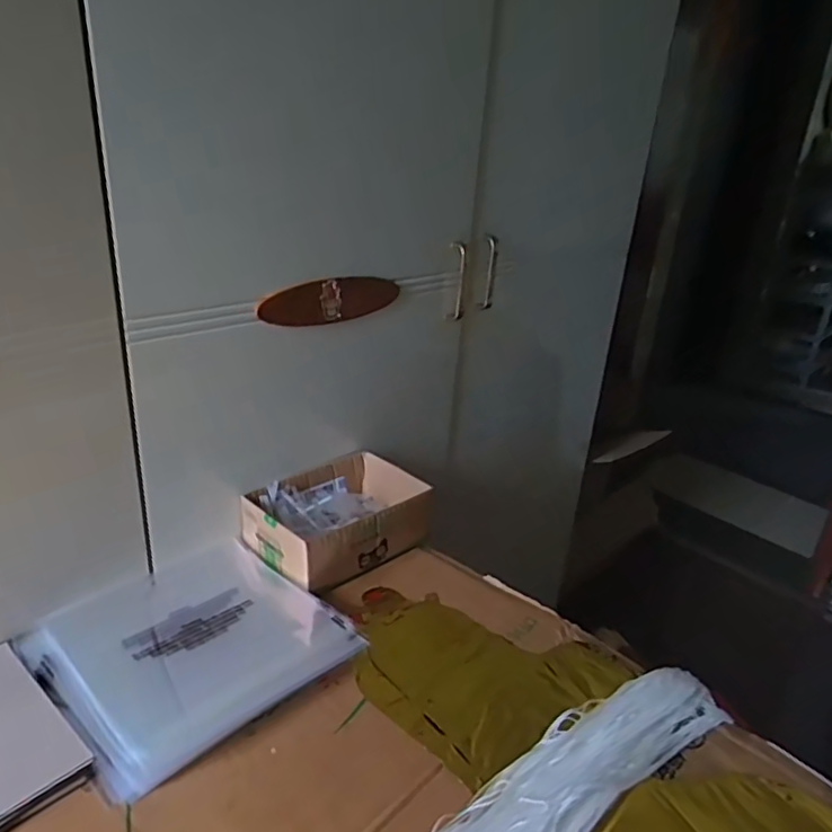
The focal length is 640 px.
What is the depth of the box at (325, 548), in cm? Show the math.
Edge pixels: (256, 554), (431, 487)
Physical span ≈ 21.4 cm
Span in pixels = √((431 - 256)² + (554 - 487)²) = 187 px
Distance from the camera = focal length · physical span / span in pixels = 640 · 21.4 / 187 = 73.2 cm
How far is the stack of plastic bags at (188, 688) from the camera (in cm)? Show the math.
Edge pixels: (100, 786), (350, 620)
Physical span ≈ 27.2 cm
Span in pixels = √((350 - 100)² + (786 - 620)²) = 300 px
Distance from the camera = focal length · physical span / span in pixels = 640 · 27.2 / 300 = 58.0 cm
